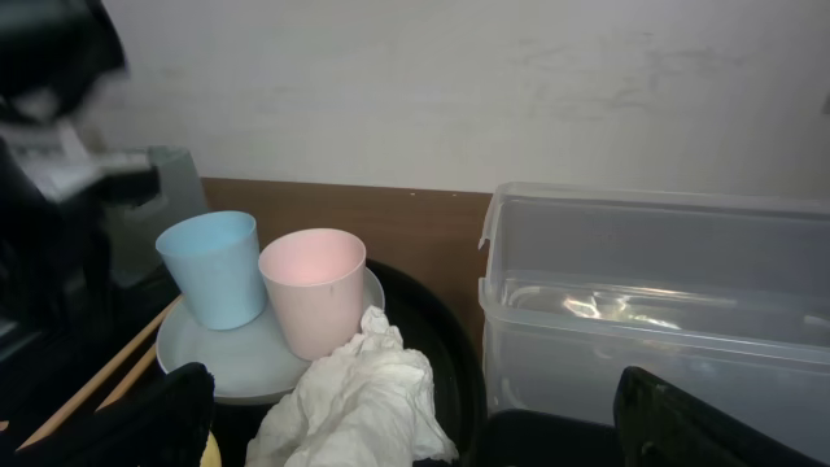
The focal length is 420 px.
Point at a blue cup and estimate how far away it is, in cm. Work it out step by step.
Location: (217, 286)
Edges: (202, 215), (219, 328)
Apparent size = √((219 - 202)² + (328 - 215)²) = 114 px
Real size ≈ 9.8 cm
Depth = focal length · real size / apparent size = 420 · 9.8 / 114 = 36.1 cm
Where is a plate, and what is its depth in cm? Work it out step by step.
Location: (252, 363)
Edges: (156, 349), (295, 356)
Apparent size = √((295 - 156)² + (356 - 349)²) = 139 px
Real size ≈ 10.4 cm
Depth = focal length · real size / apparent size = 420 · 10.4 / 139 = 31.4 cm
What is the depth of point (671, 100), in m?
0.51
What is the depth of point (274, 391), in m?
0.31
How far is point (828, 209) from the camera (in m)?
0.33
